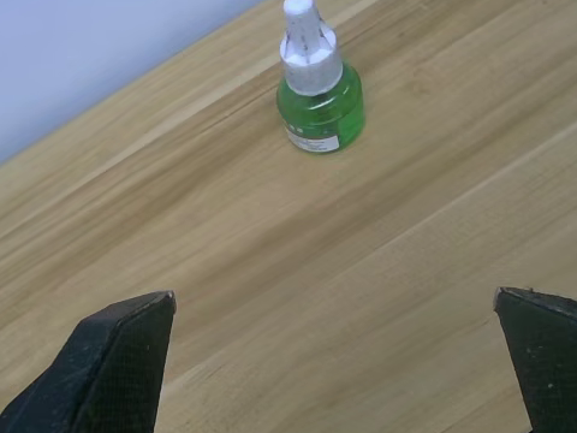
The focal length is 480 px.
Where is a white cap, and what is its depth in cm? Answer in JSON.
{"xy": [310, 52], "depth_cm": 23.1}
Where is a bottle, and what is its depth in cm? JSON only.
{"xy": [320, 106], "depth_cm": 25.3}
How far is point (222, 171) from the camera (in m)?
0.293
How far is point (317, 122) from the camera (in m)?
0.259
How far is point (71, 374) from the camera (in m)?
0.065
